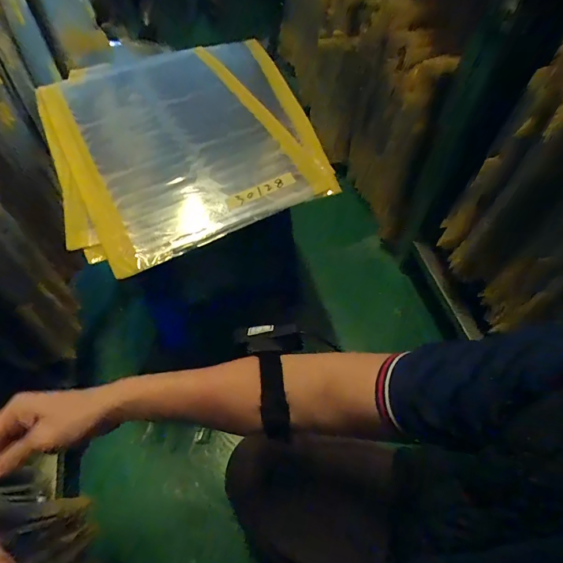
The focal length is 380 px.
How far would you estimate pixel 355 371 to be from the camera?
1.125 ft

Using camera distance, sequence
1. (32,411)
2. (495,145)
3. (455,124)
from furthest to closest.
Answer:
(495,145)
(455,124)
(32,411)

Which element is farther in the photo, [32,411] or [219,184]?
[219,184]

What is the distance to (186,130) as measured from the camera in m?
0.616

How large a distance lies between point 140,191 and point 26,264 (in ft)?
0.621

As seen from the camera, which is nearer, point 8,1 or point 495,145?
point 495,145

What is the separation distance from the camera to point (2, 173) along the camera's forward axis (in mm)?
531

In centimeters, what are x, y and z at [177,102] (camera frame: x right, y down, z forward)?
(-18.0, -31.0, 66.1)

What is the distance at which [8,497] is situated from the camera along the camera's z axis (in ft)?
1.618

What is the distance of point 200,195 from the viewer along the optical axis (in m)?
0.519

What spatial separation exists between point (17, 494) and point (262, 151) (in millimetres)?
586

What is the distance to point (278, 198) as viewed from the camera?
1.739ft

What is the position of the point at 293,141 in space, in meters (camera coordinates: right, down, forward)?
(0.018, -0.212, 0.584)

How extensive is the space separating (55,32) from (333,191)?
1.012 m

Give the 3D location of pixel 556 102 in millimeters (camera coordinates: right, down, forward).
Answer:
(353, -230, 508)

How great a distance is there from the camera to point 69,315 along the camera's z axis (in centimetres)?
59.4

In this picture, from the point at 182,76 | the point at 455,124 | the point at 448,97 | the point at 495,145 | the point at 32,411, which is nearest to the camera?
the point at 32,411

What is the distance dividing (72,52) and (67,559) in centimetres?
123.3

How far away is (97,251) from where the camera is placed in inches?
18.58

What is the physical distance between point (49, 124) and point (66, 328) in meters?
0.324

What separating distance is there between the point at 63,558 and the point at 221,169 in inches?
21.24

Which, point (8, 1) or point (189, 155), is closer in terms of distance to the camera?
point (189, 155)

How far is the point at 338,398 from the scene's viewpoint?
0.324 m
